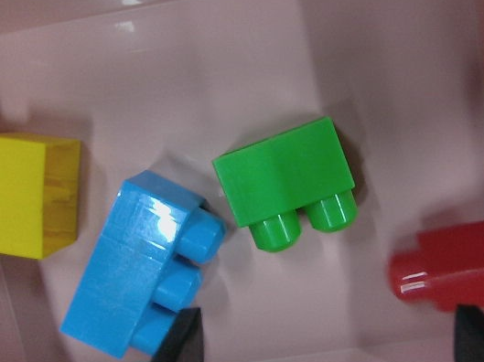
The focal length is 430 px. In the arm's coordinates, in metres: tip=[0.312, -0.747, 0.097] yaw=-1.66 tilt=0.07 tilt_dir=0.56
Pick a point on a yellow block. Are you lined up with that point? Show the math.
Yellow block: pixel (39, 165)
Spot straight below the gripper: (321, 250)
Offset right in the picture ≈ -0.147 m
Offset up in the picture ≈ 0.056 m
Picture right, in the arm's axes = (cos(yaw), sin(yaw)) = (cos(-1.66), sin(-1.66)) = (-0.089, -0.996)
Picture up, in the arm's axes = (-sin(yaw), cos(yaw)) = (0.996, -0.089)
Move = offset right × picture right + offset up × picture up = -0.147 × (-0.089, -0.996) + 0.056 × (0.996, -0.089) = (0.069, 0.141) m
Target = tip + move = (0.312, -0.747) + (0.069, 0.141) = (0.381, -0.606) m
Distance to move = √(0.069² + 0.141²) = 0.157 m
Lined up (within 0.02 m)? 0.157 ≥ 0.02, so no
